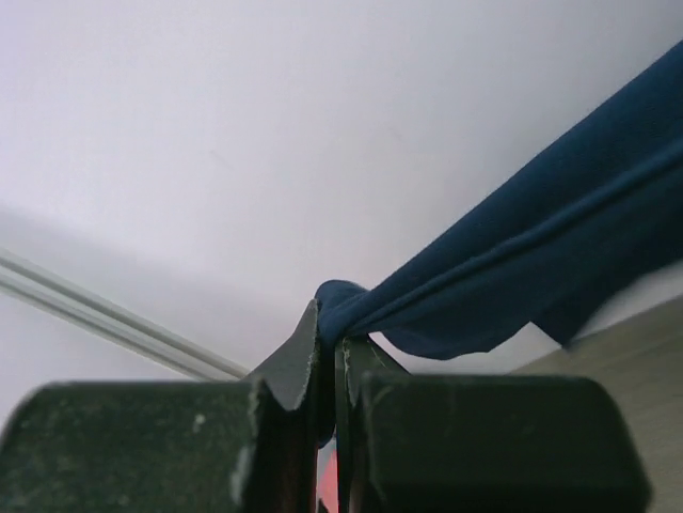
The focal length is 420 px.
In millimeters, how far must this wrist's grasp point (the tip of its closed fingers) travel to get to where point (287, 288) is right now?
326

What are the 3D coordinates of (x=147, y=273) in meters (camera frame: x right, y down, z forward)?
(-0.216, 0.016, 0.462)

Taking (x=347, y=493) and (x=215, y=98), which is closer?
(x=347, y=493)

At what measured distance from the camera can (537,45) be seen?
30.0 cm

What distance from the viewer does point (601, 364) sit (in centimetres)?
49.4

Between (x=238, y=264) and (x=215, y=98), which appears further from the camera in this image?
(x=238, y=264)

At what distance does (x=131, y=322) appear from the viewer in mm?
499

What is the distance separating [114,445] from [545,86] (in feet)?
1.205

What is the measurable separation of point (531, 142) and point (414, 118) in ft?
0.337

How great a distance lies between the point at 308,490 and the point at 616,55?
365 mm

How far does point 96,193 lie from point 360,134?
0.260 m

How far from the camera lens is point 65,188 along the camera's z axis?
39.8cm

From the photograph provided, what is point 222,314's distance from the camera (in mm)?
502

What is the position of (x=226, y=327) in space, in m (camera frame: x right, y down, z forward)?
(-0.143, 0.085, 0.517)

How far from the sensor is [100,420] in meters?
0.031

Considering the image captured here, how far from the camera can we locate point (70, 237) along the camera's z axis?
1.431ft

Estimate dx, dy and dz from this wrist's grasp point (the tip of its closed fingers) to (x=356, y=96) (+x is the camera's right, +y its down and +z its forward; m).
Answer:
(0.015, -0.146, 0.179)

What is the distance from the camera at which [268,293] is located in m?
0.475

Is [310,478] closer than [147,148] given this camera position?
Yes

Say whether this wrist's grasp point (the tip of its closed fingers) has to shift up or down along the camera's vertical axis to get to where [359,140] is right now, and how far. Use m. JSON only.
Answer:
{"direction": "up", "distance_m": 0.118}

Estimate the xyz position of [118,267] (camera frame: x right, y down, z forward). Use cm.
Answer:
(-24.7, 1.0, 46.0)

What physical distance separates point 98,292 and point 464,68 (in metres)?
0.452

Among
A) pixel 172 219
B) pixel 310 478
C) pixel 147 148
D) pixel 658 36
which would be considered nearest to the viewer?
pixel 310 478

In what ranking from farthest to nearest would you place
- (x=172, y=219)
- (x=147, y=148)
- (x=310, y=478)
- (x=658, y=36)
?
1. (x=172, y=219)
2. (x=147, y=148)
3. (x=658, y=36)
4. (x=310, y=478)

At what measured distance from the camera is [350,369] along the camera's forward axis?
0.087m

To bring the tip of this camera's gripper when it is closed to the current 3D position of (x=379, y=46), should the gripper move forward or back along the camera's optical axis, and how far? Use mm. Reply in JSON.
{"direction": "forward", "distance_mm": 156}

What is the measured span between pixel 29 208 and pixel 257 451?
49.7 cm
